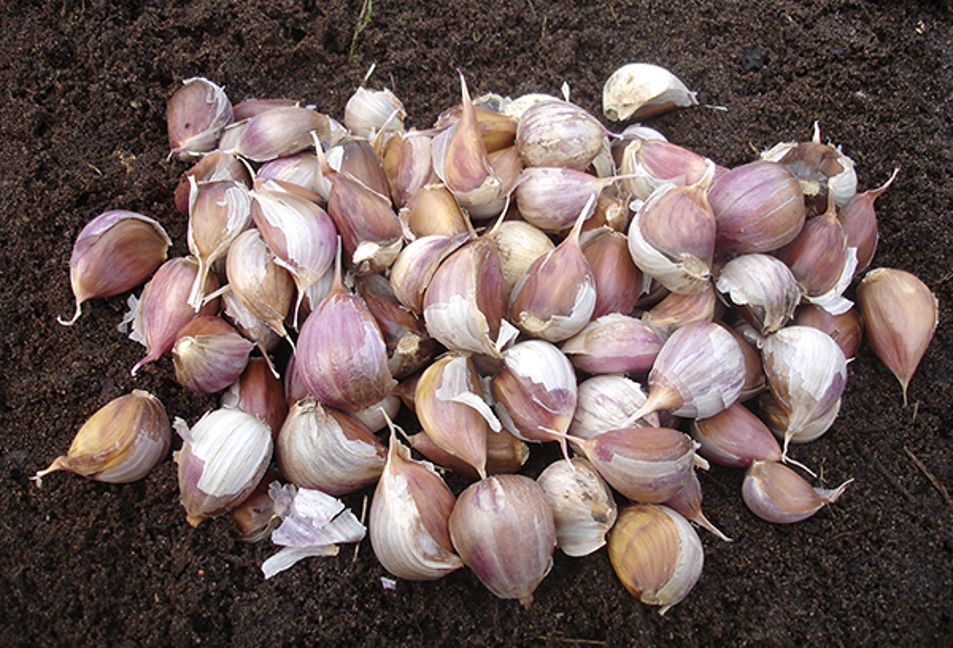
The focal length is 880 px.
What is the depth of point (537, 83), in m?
0.305
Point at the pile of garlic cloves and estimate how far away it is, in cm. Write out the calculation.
Location: (494, 331)
Endpoints: (75, 318), (933, 331)
Apparent span = sqrt((933 - 75)^2 + (331 - 318)^2) = 858 px
Physical span: about 23.5 cm
Distance from the camera = focal length * physical span / apparent span = 880 * 23.5 / 858 = 24.1 cm
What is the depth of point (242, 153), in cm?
26.6
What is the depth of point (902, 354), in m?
0.252
